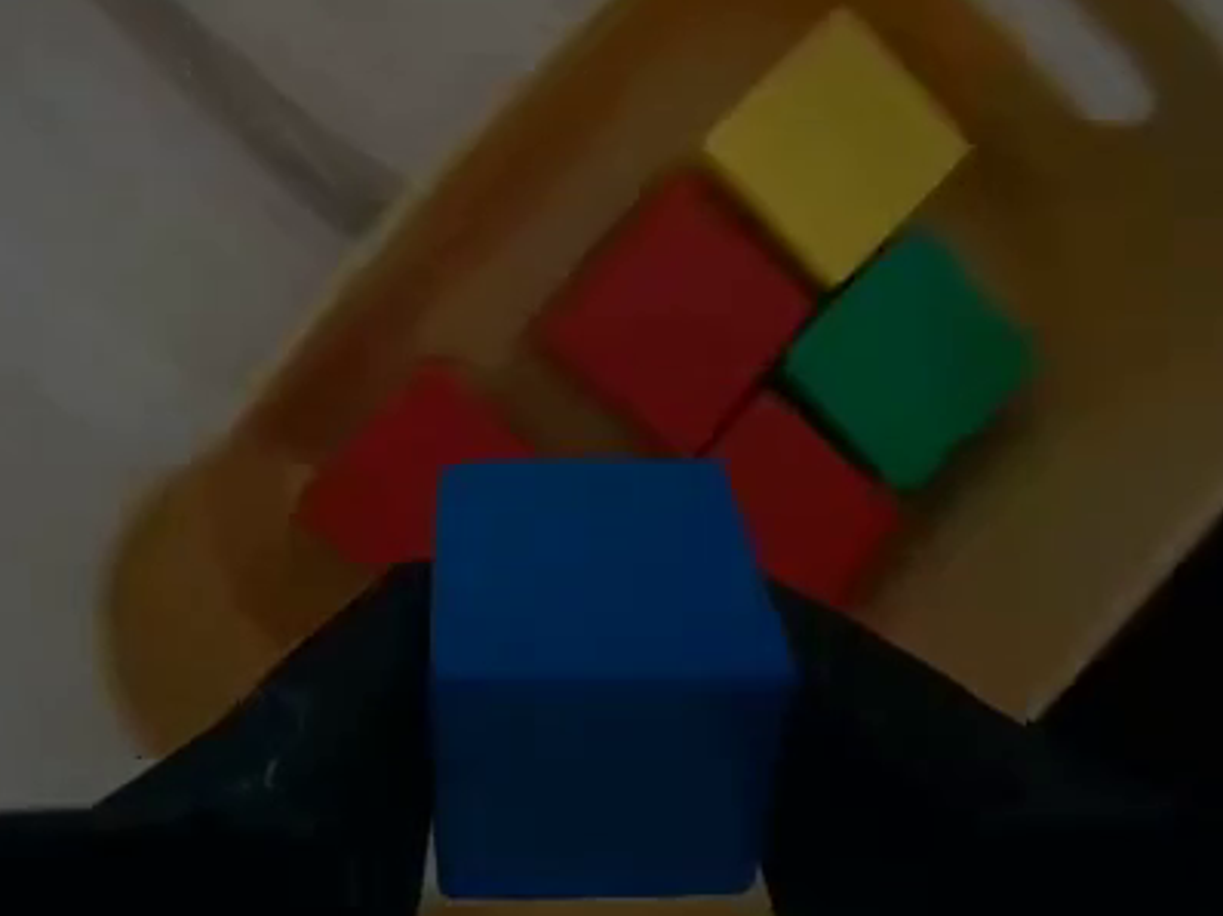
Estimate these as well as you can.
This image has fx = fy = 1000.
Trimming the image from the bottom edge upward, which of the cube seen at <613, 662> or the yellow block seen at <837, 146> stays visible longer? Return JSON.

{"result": "the yellow block"}

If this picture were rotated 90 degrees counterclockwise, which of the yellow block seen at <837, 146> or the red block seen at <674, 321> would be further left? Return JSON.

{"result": "the yellow block"}

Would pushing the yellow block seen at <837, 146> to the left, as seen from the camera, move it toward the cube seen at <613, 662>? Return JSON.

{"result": "yes"}

